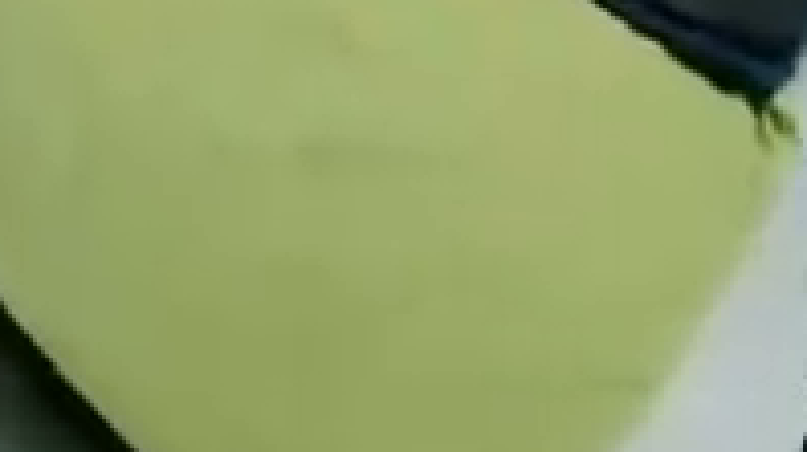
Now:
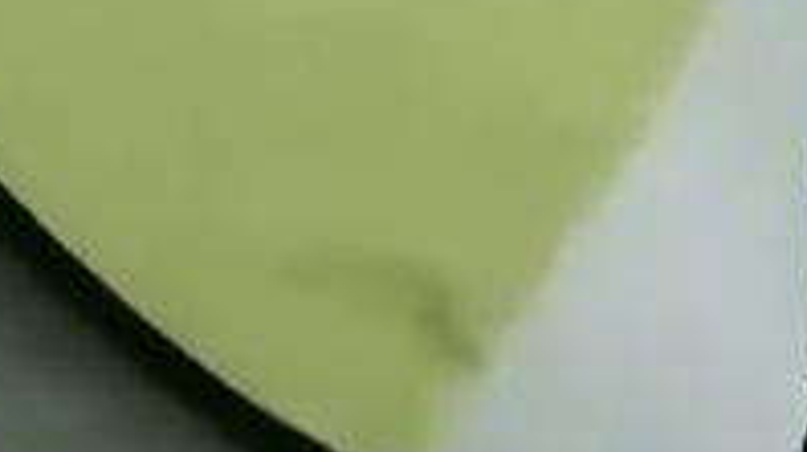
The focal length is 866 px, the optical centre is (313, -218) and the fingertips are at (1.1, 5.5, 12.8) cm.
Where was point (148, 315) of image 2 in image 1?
out of view
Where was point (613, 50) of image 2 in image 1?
[655, 289]
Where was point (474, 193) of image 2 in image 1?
[522, 418]
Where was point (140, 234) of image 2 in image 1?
[204, 443]
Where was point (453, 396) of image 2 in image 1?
out of view
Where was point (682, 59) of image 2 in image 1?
[719, 293]
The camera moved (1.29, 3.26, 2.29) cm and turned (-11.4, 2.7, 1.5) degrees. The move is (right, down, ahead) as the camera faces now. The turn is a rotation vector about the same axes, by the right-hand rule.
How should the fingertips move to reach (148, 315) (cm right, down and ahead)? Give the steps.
Match in image 1: out of view, so can't triangulate
Depth by eye ≈ 18.7 cm
Right of the camera ≈ -4.2 cm
Down from the camera ≈ 13.6 cm
Offset = (right, down, depth) − fingertips = (-4.2, 13.6, 18.7) − (1.1, 5.5, 12.8) = (-5.3, 8.1, 5.9) cm
If I closed now, would that point be between the fingertips? no
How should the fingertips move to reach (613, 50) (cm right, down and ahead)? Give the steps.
Match in image 1: (655, 289)
Lens distortion: too large to triangulate
Depth by eye ≈ 24.4 cm
Right of the camera ≈ 9.2 cm
Down from the camera ≈ 8.2 cm
Offset = (right, down, depth) − fingertips = (9.2, 8.2, 24.4) − (1.1, 5.5, 12.8) = (8.1, 2.7, 11.6) cm
If I closed now, would that point be between the fingertips? no
